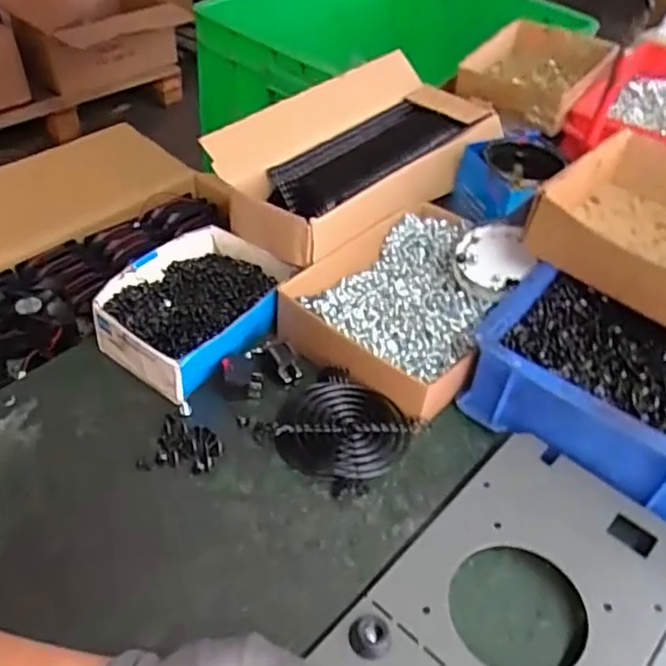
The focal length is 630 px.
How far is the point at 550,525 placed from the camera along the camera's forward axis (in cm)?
43.1

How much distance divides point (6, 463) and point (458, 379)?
35.1 cm

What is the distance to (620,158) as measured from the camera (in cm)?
63.4

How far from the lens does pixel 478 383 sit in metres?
0.509

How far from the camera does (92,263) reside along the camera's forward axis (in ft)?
2.717

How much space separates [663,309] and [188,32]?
2430 millimetres

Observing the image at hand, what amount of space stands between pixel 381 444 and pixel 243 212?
0.253 m

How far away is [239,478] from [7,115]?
2.012 m

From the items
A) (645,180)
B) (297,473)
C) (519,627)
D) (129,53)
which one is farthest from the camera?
(129,53)

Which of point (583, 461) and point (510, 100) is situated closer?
point (583, 461)

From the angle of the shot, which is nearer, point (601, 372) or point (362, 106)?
point (601, 372)

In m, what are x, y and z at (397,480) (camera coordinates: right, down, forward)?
(0.049, 0.114, 0.478)

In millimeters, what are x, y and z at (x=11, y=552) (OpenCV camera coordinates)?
(-215, 147, 401)

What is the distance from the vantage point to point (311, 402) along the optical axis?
503mm

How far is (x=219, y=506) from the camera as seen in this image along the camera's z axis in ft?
1.461

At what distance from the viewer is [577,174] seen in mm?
567

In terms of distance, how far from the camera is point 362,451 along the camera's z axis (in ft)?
1.543

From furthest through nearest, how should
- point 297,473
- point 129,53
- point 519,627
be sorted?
point 129,53 → point 297,473 → point 519,627

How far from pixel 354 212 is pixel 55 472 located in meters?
0.334

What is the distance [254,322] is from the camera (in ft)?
1.754

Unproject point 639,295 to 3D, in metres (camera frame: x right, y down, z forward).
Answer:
(0.237, -0.027, 0.504)

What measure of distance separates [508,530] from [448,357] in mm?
151

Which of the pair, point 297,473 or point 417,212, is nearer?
point 297,473
